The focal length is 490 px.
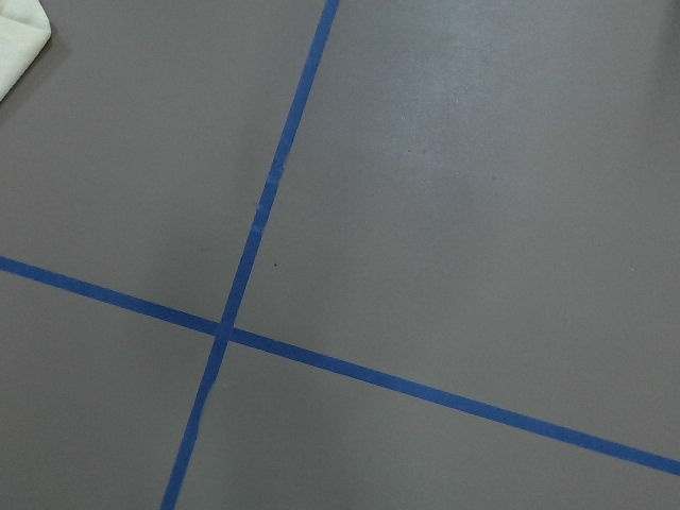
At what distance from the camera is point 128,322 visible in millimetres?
355

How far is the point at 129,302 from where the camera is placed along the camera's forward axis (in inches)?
14.03

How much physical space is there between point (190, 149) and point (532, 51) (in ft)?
0.877

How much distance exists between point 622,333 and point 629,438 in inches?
2.95

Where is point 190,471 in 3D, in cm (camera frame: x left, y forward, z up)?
(10.7, 34.8, -15.4)

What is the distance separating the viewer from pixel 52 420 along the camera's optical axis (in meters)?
0.350

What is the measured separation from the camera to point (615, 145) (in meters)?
0.366

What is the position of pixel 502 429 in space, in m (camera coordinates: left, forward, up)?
(-0.115, 0.351, -0.126)

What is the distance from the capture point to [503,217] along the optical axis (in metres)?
0.362

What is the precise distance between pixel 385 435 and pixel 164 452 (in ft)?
0.517

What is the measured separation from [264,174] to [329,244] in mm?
71

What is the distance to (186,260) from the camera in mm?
359

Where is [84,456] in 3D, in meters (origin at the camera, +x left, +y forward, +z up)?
(0.182, 0.348, -0.144)

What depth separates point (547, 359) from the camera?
35.5cm

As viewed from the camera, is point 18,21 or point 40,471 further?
point 18,21

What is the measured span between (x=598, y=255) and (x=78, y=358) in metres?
0.385

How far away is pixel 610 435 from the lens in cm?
35.1

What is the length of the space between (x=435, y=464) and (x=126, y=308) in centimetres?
24.8

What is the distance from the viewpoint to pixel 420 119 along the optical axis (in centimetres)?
36.7
